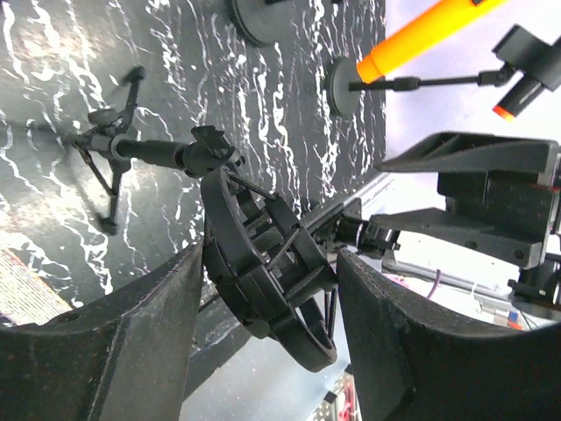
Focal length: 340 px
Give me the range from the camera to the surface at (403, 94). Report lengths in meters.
The camera is 0.825 meters from the surface at (403, 94).
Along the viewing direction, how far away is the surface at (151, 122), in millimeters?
388 millimeters or so.
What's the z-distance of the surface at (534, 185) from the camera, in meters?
The surface at (534, 185) sits about 0.253 meters away.
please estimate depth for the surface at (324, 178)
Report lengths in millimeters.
688 millimeters from the camera.
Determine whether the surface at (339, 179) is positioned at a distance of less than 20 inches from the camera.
no
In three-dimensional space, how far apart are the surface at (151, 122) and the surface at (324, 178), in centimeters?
Close to 38.6 centimeters.
